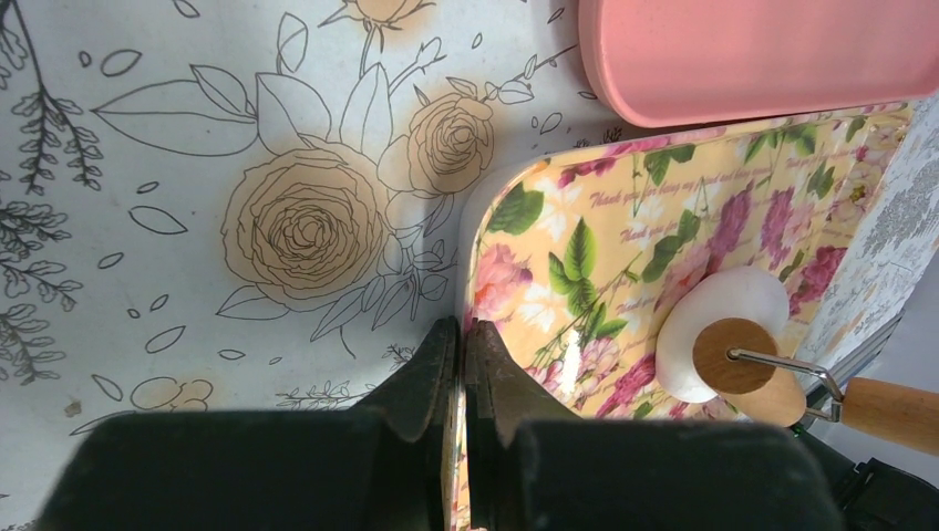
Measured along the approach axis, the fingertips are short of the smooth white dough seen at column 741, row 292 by 5.2 centimetres.
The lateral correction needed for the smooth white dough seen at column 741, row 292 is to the right.
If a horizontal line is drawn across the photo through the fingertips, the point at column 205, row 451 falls below it.
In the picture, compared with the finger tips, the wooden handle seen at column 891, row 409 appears lower.
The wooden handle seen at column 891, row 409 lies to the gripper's right.
